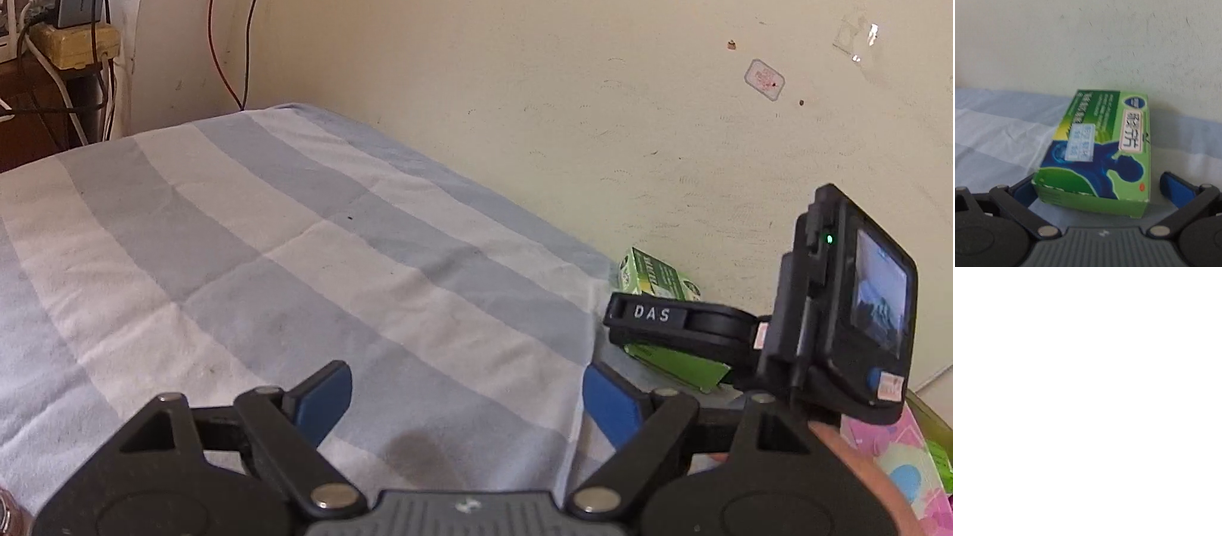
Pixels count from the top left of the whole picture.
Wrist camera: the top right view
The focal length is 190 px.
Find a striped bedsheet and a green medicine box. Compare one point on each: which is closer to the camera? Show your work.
Striped bedsheet: at (959, 138), depth ≈ 19.4 cm
Green medicine box: at (1099, 149), depth ≈ 14.3 cm
Depths: 14.3 < 19.4
Closer: green medicine box
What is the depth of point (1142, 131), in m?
0.159
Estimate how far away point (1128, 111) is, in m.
0.178
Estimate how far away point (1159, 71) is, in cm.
18.7
